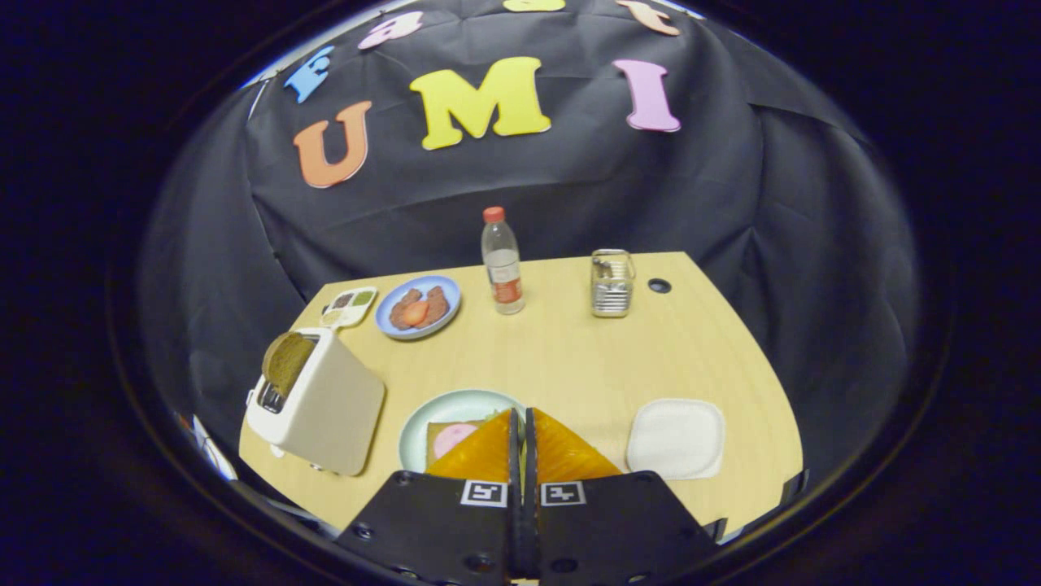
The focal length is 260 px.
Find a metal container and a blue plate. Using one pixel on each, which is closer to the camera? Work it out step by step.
Metal container: at (611, 282), depth ≈ 44.7 cm
Blue plate: at (418, 308), depth ≈ 51.9 cm
Compare the depths: 44.7 < 51.9
Closer to the camera: metal container
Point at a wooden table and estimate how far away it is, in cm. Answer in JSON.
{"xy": [569, 358], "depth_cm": 40.7}
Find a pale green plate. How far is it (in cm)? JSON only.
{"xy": [455, 404], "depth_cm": 33.9}
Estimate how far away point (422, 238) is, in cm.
74.8
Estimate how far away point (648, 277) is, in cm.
55.9
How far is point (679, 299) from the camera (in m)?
0.49
